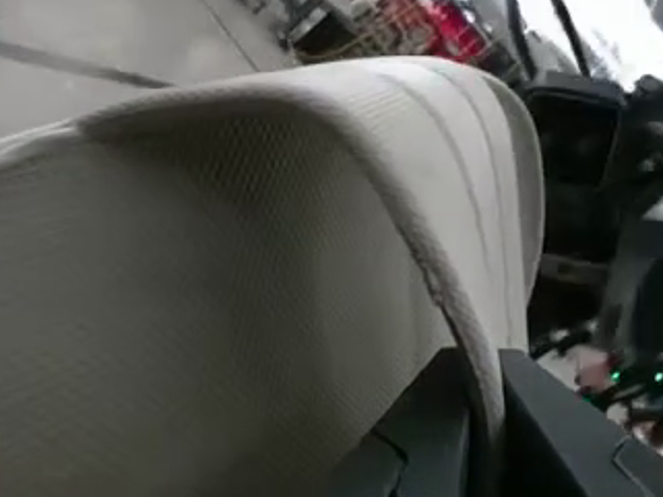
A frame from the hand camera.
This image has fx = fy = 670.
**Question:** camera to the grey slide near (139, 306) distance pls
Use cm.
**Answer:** Roughly 10.7 cm.

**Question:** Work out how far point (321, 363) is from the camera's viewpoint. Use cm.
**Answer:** Close to 12.2 cm.

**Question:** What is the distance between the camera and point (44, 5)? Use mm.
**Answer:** It's 3277 mm away.

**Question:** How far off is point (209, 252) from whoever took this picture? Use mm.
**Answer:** It's about 108 mm away.

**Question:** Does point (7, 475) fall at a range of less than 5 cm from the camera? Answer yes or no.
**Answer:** no

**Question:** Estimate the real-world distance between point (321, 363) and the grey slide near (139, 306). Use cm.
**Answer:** About 3.3 cm.

